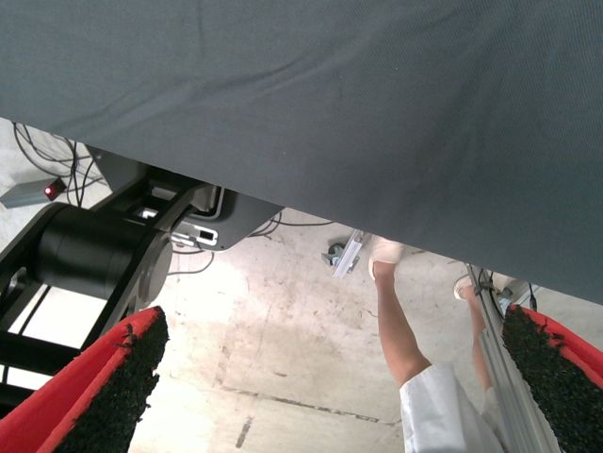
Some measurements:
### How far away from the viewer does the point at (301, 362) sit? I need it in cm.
About 191.5 centimetres

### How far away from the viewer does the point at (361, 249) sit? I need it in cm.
About 137.5 centimetres

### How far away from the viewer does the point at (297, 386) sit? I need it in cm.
About 207.7 centimetres

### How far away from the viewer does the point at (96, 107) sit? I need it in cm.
About 21.4 centimetres

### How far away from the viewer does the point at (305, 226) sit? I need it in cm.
About 133.6 centimetres

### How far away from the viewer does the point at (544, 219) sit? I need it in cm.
About 23.4 centimetres

